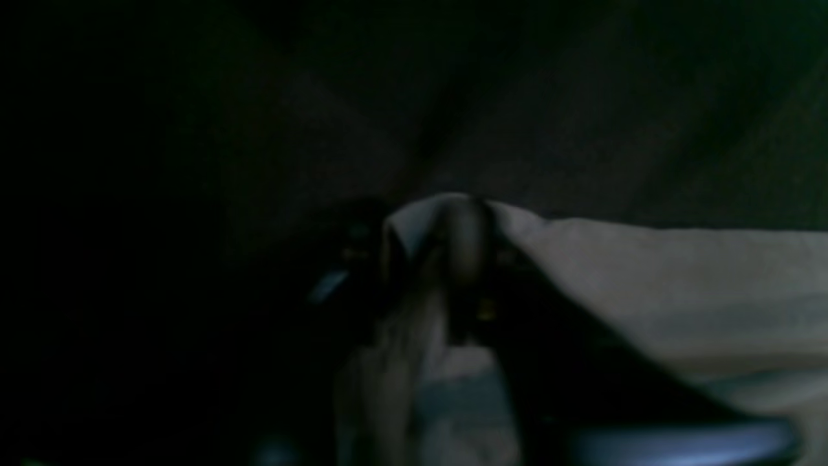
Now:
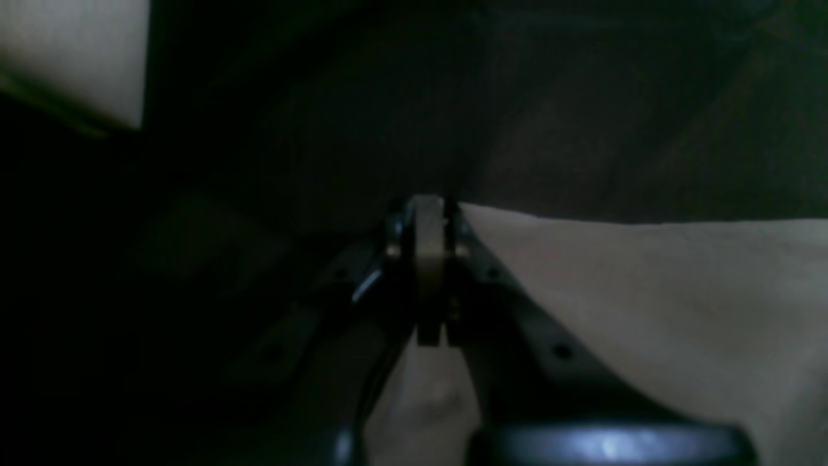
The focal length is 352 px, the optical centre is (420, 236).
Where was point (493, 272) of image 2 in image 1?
on the gripper
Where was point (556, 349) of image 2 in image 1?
on the gripper
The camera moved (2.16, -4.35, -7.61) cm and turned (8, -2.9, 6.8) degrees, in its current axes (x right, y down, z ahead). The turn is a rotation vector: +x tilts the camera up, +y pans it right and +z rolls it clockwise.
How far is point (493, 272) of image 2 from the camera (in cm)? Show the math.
Same point in image 1: it moves with the camera, so can't triangulate
Depth by eye ~ 8.4 cm
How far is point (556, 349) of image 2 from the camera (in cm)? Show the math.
Same point in image 1: it moves with the camera, so can't triangulate
Depth by eye ~ 6.3 cm
